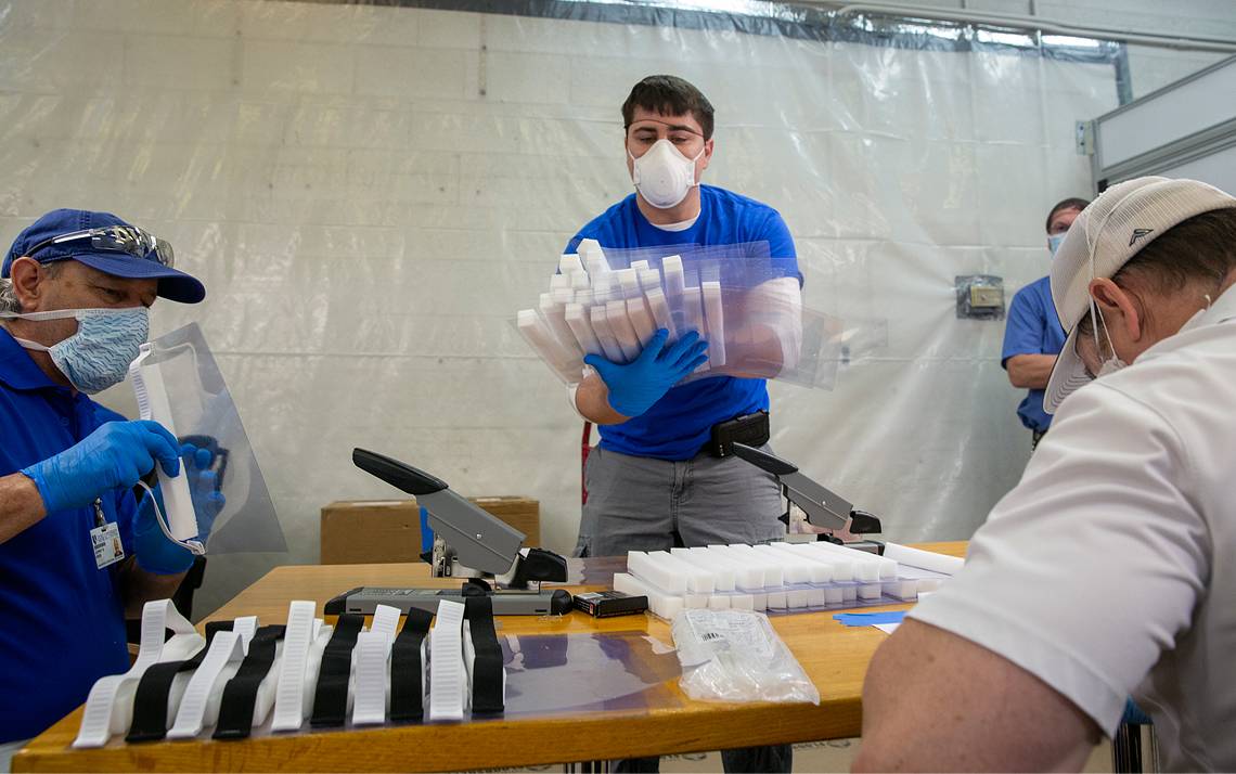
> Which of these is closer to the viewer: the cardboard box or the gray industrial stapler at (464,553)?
the gray industrial stapler
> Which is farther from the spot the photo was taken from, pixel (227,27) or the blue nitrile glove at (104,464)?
pixel (227,27)
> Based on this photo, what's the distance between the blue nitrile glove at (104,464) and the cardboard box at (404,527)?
around 112 cm
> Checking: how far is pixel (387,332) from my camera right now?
around 235 cm
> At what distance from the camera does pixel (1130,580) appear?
around 57 cm
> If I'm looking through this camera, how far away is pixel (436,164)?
around 240 cm
